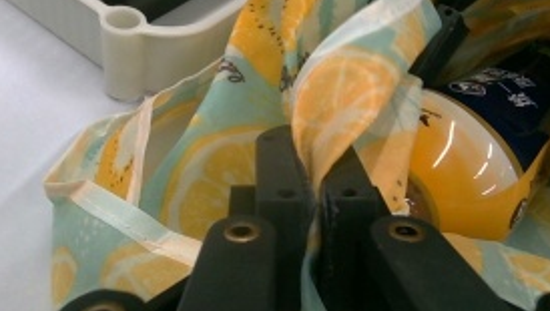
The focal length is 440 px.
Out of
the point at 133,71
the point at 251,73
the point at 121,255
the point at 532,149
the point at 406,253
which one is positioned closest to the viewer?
the point at 406,253

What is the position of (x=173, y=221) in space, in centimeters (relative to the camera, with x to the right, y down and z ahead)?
(-2.6, 1.7, 11.2)

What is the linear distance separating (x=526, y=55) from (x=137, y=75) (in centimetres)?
15.8

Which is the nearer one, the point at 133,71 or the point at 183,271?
the point at 183,271

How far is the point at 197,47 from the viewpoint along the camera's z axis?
0.17 m

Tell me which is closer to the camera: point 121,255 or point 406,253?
point 406,253

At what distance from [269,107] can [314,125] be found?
0.02 meters

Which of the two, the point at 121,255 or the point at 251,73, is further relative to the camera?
the point at 251,73

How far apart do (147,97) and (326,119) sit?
110 millimetres

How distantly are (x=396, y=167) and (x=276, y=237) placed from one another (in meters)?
0.04

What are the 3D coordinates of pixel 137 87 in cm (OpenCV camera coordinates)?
(-5.6, -2.8, 17.5)

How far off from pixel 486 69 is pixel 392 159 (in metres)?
0.10

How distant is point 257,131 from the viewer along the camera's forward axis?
113mm

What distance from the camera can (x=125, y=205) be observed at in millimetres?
104

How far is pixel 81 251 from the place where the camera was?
0.331 feet

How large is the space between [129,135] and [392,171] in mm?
79

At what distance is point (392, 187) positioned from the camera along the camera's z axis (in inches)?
3.85

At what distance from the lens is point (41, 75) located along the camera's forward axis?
0.580ft

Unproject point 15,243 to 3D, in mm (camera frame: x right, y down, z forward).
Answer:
(-83, 28, 136)

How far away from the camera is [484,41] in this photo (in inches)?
7.22

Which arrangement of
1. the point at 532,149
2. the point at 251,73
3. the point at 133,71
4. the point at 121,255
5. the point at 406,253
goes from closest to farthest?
the point at 406,253 → the point at 121,255 → the point at 251,73 → the point at 532,149 → the point at 133,71

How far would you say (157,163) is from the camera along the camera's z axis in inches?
4.88

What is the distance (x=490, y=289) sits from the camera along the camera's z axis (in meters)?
0.06
